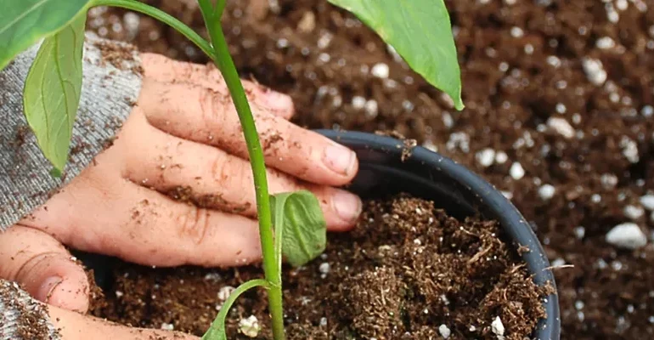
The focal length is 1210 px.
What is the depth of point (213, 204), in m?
0.344
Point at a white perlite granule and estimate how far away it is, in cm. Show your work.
Location: (627, 236)
Edges: (606, 235), (646, 238)
Size in pixels = sqrt((646 - 606)^2 + (238 - 235)^2) = 40 px
Actual size: about 1.2 cm
Distance = focal length * actual size / size in pixels = 1210 * 1.2 / 40 = 36.3 cm
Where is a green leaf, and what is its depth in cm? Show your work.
Location: (55, 92)
Edges: (48, 160), (62, 2)
Size in pixels = sqrt((62 - 48)^2 + (160 - 2)^2) = 159 px
Actual size: about 3.4 cm
Distance = focal length * actual size / size in pixels = 1210 * 3.4 / 159 = 25.9 cm
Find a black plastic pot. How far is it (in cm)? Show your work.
Location: (433, 188)
Edges: (80, 256), (528, 225)
Size in pixels = sqrt((528 - 80)^2 + (256 - 225)^2) = 449 px
Actual size: about 12.3 cm
Distance = focal length * actual size / size in pixels = 1210 * 12.3 / 449 = 33.1 cm
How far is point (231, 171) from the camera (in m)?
0.342
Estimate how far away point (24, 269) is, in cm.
31.4
